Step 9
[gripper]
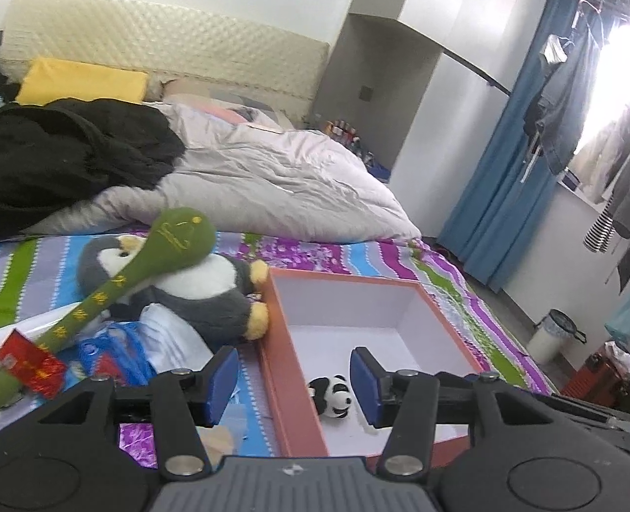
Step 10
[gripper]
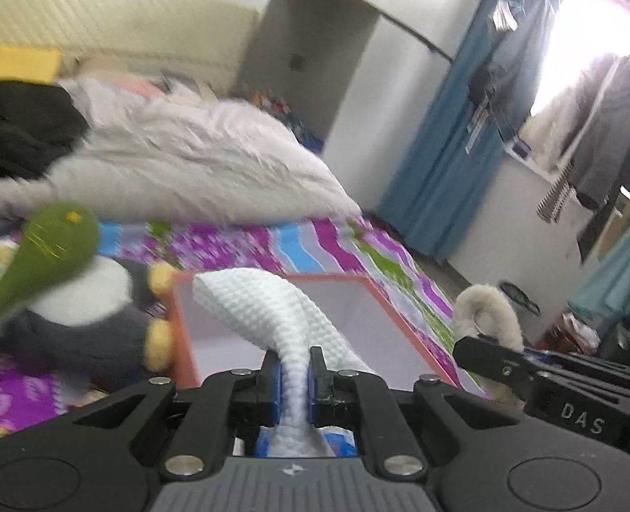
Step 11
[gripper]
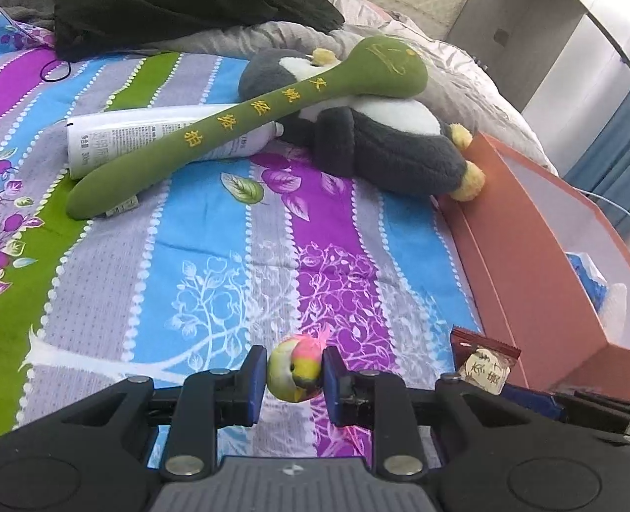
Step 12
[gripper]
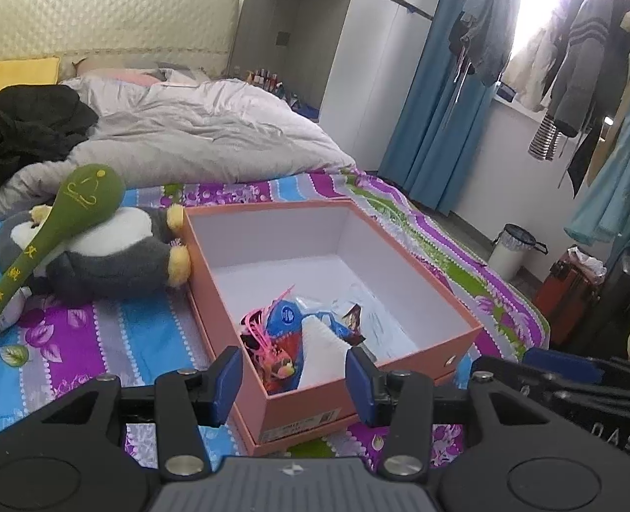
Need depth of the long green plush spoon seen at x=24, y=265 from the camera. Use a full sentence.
Seen from the camera, the long green plush spoon seen at x=24, y=265 lies at a depth of 36.7 centimetres.

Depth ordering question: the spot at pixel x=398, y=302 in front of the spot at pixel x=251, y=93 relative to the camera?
Yes

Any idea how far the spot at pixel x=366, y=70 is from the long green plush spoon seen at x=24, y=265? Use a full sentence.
The spot at pixel x=366, y=70 and the long green plush spoon seen at x=24, y=265 sit about 212.9 centimetres from each other.

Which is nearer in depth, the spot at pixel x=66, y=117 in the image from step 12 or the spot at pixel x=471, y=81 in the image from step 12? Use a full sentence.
Of the spot at pixel x=471, y=81 in the image from step 12 and the spot at pixel x=66, y=117 in the image from step 12, the one nearer the lens is the spot at pixel x=66, y=117 in the image from step 12.

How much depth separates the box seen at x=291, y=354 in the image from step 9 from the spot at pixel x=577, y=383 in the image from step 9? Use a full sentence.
Along the optical axis, the spot at pixel x=577, y=383 in the image from step 9 is offset behind the box seen at x=291, y=354 in the image from step 9 by 94.2 centimetres.

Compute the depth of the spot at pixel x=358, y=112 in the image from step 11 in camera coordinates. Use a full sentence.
The estimated depth of the spot at pixel x=358, y=112 in the image from step 11 from the camera is 40.7 centimetres.

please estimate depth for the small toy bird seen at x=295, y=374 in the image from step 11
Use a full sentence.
The small toy bird seen at x=295, y=374 in the image from step 11 has a depth from the camera of 13.2 centimetres.

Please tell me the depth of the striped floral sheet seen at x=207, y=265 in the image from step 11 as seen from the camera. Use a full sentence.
The striped floral sheet seen at x=207, y=265 in the image from step 11 appears at a camera distance of 27.7 centimetres.

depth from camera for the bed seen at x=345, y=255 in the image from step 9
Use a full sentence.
Relative to the camera, the bed seen at x=345, y=255 in the image from step 9 sits at a depth of 92.6 centimetres.

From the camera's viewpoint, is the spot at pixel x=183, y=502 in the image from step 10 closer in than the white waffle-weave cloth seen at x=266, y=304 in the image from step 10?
Yes

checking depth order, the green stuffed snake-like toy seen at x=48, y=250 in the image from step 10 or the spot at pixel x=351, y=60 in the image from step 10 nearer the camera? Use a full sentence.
Between the green stuffed snake-like toy seen at x=48, y=250 in the image from step 10 and the spot at pixel x=351, y=60 in the image from step 10, the one that comes first in depth is the green stuffed snake-like toy seen at x=48, y=250 in the image from step 10.

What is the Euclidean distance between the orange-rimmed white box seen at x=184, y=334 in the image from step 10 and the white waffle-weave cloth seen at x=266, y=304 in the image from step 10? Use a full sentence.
The actual distance between the orange-rimmed white box seen at x=184, y=334 in the image from step 10 and the white waffle-weave cloth seen at x=266, y=304 in the image from step 10 is close to 24.6 centimetres.

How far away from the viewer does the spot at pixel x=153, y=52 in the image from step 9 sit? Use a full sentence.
The spot at pixel x=153, y=52 in the image from step 9 has a depth from the camera of 156.2 centimetres.

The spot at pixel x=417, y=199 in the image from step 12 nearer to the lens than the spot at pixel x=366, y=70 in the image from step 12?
No

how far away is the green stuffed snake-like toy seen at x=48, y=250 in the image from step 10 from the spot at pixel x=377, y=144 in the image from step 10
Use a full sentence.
The real-world distance between the spot at pixel x=377, y=144 in the image from step 10 and the green stuffed snake-like toy seen at x=48, y=250 in the image from step 10 is approximately 212.9 centimetres.

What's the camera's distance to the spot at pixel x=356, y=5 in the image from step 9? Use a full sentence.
The spot at pixel x=356, y=5 in the image from step 9 lies at roughly 178.7 centimetres from the camera.

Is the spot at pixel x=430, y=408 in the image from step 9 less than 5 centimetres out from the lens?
No

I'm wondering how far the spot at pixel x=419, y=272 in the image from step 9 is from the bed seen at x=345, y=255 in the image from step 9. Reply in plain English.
Straight-line distance, the bed seen at x=345, y=255 in the image from step 9 to the spot at pixel x=419, y=272 in the image from step 9: 23.0 centimetres.

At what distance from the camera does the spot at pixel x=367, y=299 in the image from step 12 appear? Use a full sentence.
Seen from the camera, the spot at pixel x=367, y=299 in the image from step 12 lies at a depth of 63.8 centimetres.

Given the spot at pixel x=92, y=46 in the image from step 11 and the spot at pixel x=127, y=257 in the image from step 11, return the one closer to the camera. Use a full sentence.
Comparing the spot at pixel x=92, y=46 in the image from step 11 with the spot at pixel x=127, y=257 in the image from step 11, the nearer to the camera is the spot at pixel x=127, y=257 in the image from step 11.

